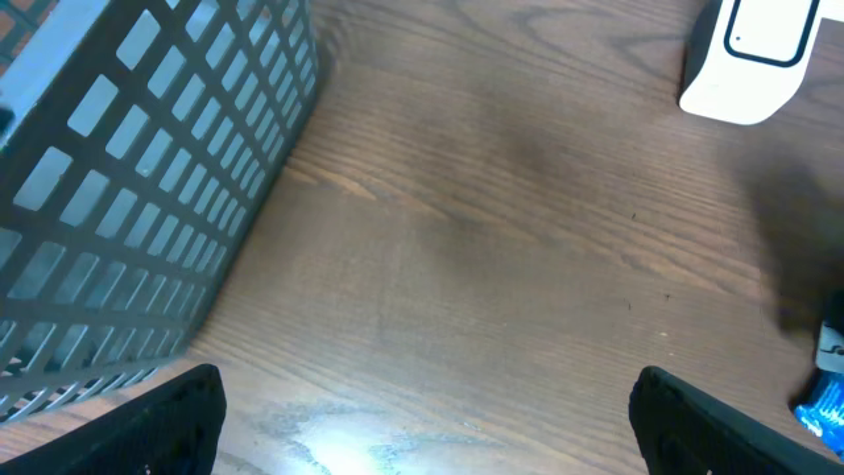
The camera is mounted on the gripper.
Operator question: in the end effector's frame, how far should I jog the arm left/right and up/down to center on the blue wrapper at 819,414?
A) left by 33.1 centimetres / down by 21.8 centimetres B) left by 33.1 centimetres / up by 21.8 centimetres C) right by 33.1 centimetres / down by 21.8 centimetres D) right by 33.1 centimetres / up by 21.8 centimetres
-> C) right by 33.1 centimetres / down by 21.8 centimetres
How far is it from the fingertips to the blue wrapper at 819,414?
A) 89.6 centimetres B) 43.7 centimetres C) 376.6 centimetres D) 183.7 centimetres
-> B) 43.7 centimetres
